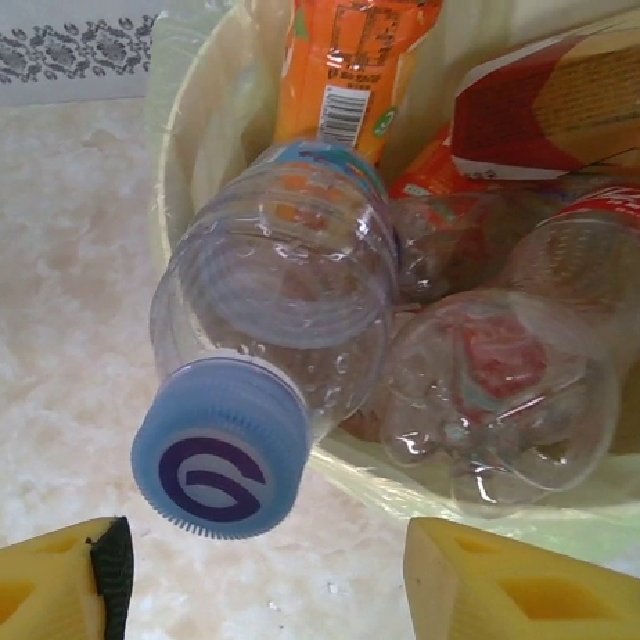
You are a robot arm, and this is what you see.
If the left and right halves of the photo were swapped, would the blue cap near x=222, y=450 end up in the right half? yes
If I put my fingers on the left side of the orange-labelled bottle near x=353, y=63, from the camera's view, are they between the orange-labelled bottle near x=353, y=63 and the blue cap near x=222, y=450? yes
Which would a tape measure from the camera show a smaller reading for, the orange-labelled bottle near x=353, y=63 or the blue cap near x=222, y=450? the blue cap
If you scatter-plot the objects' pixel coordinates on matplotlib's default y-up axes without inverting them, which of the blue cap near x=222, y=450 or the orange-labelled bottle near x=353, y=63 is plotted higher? the blue cap
